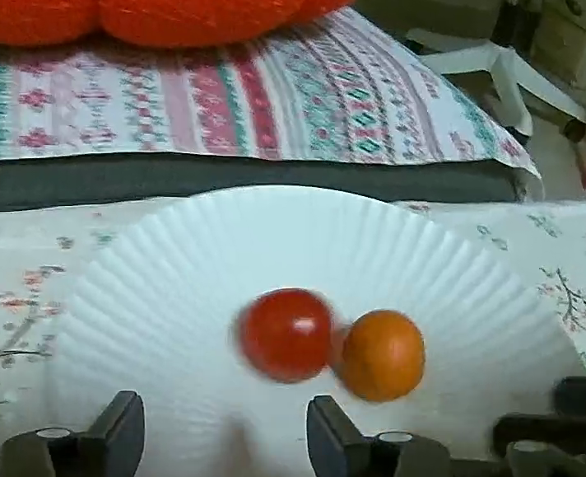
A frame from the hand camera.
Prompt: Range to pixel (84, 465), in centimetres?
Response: Maybe 9.7 centimetres.

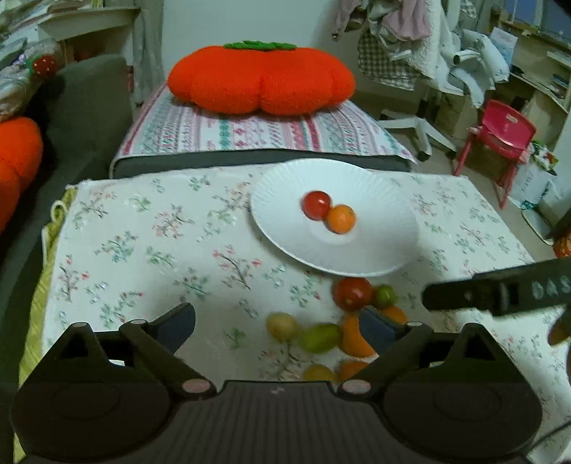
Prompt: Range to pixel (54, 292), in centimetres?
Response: Maybe 21.4 centimetres.

